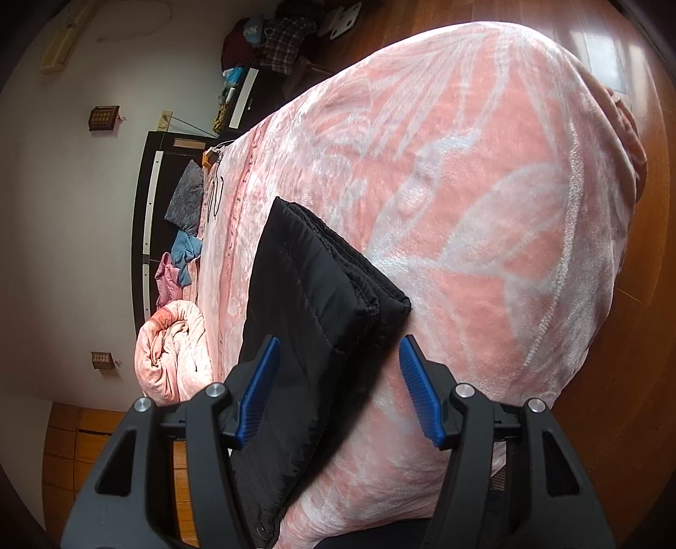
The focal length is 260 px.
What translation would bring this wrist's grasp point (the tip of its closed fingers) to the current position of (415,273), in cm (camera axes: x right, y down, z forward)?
(3.8, -3.8, 0.1)

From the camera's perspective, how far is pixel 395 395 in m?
0.137

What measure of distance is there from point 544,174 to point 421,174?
2.67 inches

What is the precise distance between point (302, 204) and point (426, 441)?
9.46 inches

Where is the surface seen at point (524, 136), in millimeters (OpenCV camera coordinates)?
(86, -66, 85)

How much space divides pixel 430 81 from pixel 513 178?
0.092 m

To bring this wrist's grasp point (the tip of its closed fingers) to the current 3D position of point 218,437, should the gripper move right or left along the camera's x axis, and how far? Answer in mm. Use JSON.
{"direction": "left", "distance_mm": 35}

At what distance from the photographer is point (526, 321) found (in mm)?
98

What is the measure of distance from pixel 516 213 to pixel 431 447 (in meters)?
0.132

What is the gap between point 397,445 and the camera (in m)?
0.134

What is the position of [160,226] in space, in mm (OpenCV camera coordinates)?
(-1357, -391, 1603)

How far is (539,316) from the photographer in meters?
0.100

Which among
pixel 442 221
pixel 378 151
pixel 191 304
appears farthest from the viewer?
pixel 191 304

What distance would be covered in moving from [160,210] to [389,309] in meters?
2.051

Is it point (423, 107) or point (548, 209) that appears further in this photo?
point (423, 107)

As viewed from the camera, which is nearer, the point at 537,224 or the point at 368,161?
the point at 537,224

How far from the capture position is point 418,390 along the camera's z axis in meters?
0.091

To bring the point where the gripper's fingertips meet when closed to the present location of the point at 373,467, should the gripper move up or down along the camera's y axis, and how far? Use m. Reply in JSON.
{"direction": "down", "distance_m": 0.097}

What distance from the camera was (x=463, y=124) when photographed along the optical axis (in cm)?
10.8

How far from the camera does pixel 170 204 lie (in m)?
1.540

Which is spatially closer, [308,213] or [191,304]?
[308,213]

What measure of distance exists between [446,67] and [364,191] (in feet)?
0.351

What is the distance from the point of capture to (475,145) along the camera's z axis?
0.103 metres

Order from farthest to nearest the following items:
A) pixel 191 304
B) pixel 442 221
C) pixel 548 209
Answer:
1. pixel 191 304
2. pixel 442 221
3. pixel 548 209

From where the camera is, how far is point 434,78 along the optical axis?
123 mm

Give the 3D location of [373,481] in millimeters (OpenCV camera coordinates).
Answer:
(25, 150, 146)

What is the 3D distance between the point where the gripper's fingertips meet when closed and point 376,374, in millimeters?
36
